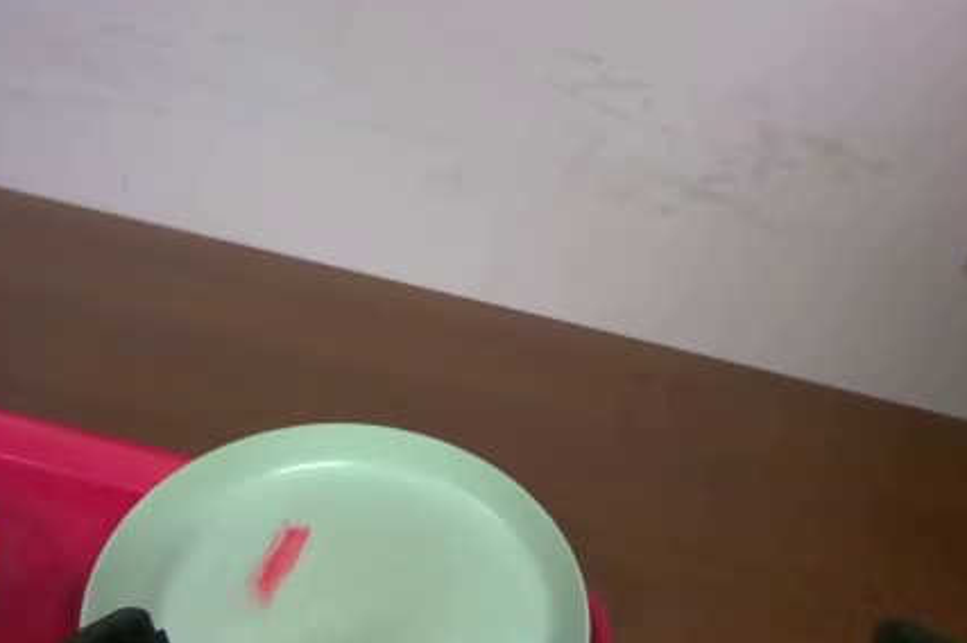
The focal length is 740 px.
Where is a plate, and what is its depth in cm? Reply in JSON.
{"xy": [347, 567], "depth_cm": 31.4}
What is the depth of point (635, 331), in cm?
63.7
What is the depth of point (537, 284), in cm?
62.2
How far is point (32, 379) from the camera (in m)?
0.402
